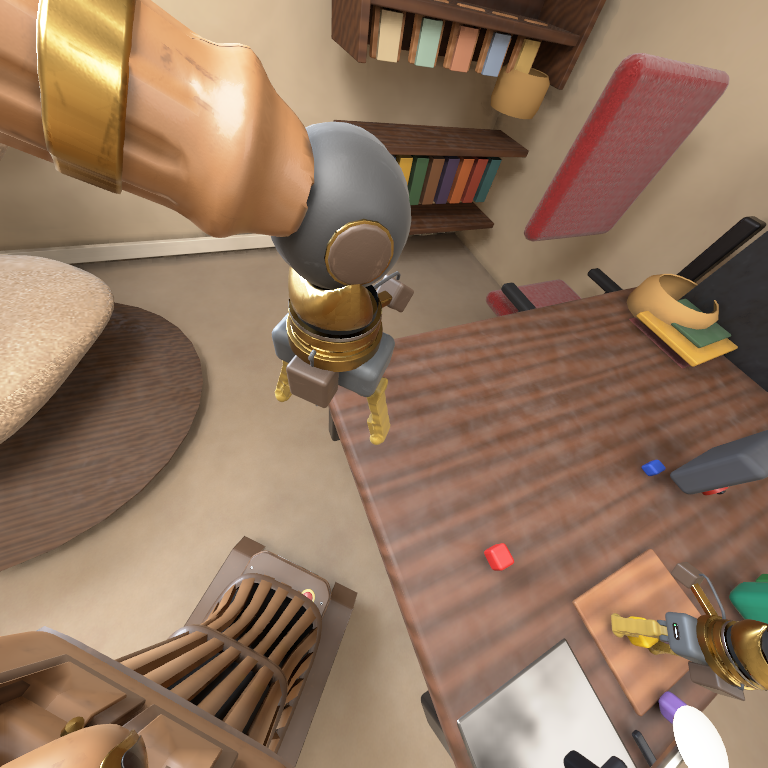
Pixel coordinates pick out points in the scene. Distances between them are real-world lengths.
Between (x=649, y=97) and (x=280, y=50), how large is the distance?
155.0 centimetres

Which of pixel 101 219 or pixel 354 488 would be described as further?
pixel 101 219

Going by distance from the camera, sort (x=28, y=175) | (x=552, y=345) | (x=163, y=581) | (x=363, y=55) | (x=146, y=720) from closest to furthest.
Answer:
1. (x=146, y=720)
2. (x=552, y=345)
3. (x=163, y=581)
4. (x=363, y=55)
5. (x=28, y=175)

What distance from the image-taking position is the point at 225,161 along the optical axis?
0.300 ft

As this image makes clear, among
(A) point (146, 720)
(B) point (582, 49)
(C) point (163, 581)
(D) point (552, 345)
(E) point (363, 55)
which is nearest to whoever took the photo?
(A) point (146, 720)

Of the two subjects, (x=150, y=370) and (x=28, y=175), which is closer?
(x=150, y=370)

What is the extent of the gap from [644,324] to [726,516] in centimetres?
61.4

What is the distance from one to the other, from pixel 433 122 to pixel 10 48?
2.44 m

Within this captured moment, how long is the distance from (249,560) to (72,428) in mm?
831

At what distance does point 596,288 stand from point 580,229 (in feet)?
2.09

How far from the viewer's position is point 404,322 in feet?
6.33

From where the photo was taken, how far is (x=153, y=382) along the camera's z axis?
1.23 m

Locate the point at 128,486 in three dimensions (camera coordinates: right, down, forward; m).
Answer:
(-0.944, 0.379, 1.074)

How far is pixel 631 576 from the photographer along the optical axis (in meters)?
0.54

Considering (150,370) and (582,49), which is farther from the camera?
(582,49)

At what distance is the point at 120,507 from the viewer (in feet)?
3.56

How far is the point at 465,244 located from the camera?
256.9 cm

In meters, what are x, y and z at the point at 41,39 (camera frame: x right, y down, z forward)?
(-0.077, -0.078, 0.066)

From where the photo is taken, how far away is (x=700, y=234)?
125.3cm

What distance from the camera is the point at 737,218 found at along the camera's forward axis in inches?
45.31

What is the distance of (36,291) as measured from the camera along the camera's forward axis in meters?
0.97

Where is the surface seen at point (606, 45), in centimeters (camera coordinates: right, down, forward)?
(105.8, -160.9, 138.2)

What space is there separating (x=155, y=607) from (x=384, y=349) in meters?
1.35
